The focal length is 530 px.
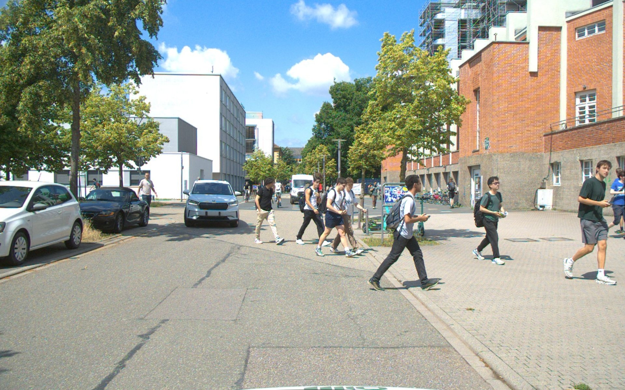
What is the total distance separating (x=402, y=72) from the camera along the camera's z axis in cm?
1473

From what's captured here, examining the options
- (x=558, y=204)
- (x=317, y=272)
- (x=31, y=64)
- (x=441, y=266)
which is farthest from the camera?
(x=558, y=204)

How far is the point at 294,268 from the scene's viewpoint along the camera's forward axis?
10086mm

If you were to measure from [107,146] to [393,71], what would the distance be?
74.3 ft

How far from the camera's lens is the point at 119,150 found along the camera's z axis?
3436 cm

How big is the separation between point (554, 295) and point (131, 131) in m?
30.8

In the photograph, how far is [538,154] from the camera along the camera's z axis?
2944 centimetres

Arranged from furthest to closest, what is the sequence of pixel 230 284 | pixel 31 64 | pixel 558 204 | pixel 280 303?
1. pixel 558 204
2. pixel 31 64
3. pixel 230 284
4. pixel 280 303

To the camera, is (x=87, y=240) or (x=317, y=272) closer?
(x=317, y=272)

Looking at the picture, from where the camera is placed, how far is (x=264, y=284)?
8.54 metres

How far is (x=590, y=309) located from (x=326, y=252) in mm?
7107

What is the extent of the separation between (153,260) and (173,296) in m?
3.49

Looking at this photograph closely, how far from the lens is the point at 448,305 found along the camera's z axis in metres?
7.14

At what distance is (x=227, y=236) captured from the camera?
16.3m

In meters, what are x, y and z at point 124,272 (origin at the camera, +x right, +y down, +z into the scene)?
(-3.40, 1.35, 9.26)

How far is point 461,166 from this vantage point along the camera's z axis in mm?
34949

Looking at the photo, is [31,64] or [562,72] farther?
[562,72]

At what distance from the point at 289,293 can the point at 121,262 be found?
4428 mm

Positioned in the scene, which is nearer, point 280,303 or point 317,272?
point 280,303

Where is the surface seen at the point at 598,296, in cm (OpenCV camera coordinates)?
(400, 142, 747)

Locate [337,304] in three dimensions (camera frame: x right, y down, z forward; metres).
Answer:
(0.26, 1.46, 7.10)

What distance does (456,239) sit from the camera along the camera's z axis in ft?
51.1

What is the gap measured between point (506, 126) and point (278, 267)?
22.7 metres
